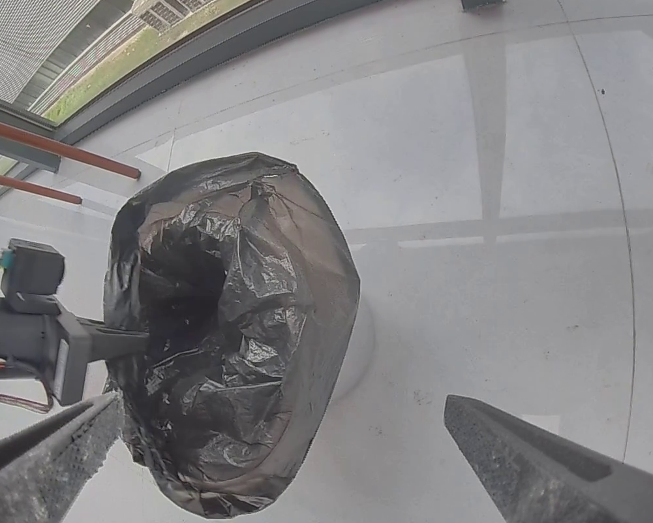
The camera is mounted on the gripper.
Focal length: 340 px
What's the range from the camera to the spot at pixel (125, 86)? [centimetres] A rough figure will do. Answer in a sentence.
As far as I can tell, the spot at pixel (125, 86) is 76 centimetres from the camera.
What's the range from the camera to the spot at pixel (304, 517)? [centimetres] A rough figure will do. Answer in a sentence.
As far as I can tell, the spot at pixel (304, 517) is 44 centimetres from the camera.
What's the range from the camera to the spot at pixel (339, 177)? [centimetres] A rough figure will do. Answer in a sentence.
As far as I can tell, the spot at pixel (339, 177) is 49 centimetres from the camera.
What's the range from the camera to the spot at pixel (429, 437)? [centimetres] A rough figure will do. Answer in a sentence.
As far as I can tell, the spot at pixel (429, 437) is 39 centimetres from the camera.
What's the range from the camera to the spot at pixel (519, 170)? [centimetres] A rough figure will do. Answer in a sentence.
As far as I can tell, the spot at pixel (519, 170) is 38 centimetres from the camera.
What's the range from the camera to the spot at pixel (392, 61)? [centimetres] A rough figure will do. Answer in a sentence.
As far as I can tell, the spot at pixel (392, 61) is 47 centimetres from the camera.
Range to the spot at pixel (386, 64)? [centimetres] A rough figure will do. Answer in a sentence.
Along the camera's viewing axis, the spot at pixel (386, 64) is 48 centimetres out.
